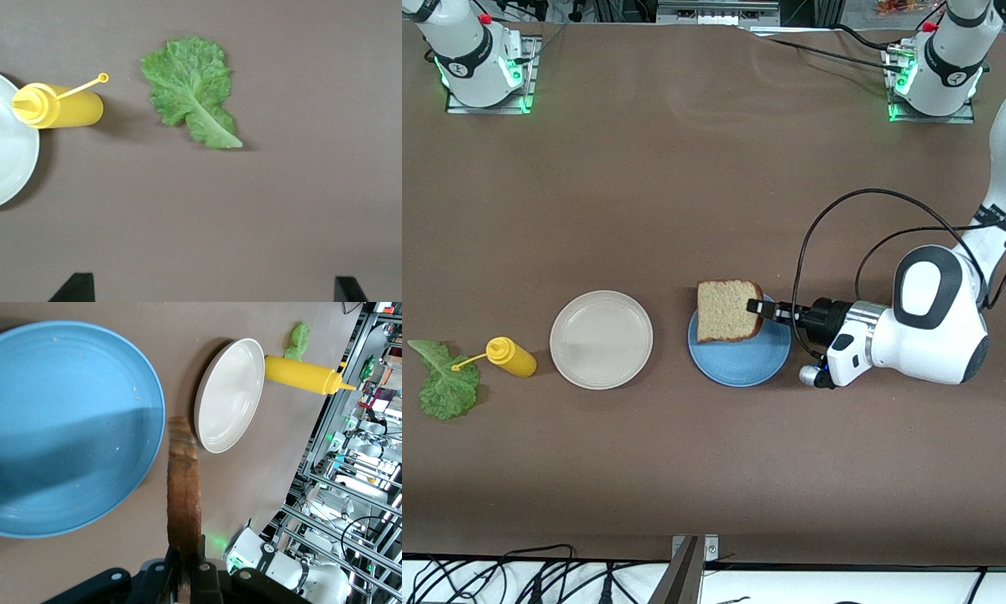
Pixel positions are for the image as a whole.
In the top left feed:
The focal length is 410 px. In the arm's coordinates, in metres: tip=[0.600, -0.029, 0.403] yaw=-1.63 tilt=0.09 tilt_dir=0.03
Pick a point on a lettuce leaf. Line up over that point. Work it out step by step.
Lettuce leaf: pixel (190, 90)
Spot straight below the gripper: (237, 171)
Gap right in the image: about -0.059 m
Gap up in the image: about 0.111 m
Image right, in the arm's axes = (cos(yaw), sin(yaw)) = (cos(-1.63), sin(-1.63)) = (-0.059, -0.998)
Image up, in the arm's axes = (-sin(yaw), cos(yaw)) = (0.998, -0.059)
Move = gap right * image right + gap up * image up = -0.059 * (-0.059, -0.998) + 0.111 * (0.998, -0.059) = (0.114, 0.052) m
New position = tip + move = (0.600, -0.029) + (0.114, 0.052) = (0.714, 0.023) m
Length of the move = sqrt(0.114^2 + 0.052^2) = 0.125 m
Lined up before the move (within 0.02 m)? 0.125 >= 0.02, so no
